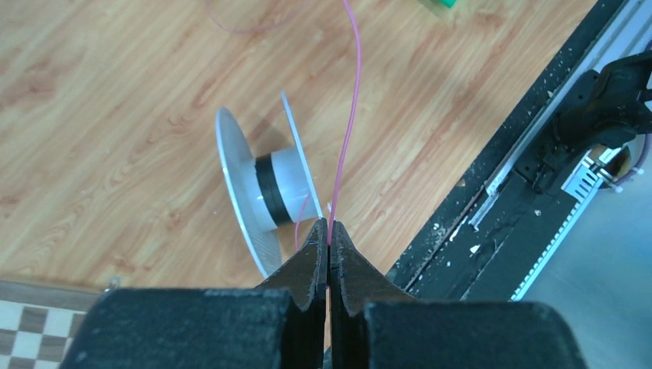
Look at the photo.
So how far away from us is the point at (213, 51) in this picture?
about 48.3 centimeters

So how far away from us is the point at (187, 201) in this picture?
about 45.9 centimeters

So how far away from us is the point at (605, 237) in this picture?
about 47.0 centimeters

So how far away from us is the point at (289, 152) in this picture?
about 34.3 centimeters

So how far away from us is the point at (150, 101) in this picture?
about 47.1 centimeters

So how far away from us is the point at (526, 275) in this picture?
about 46.0 centimeters

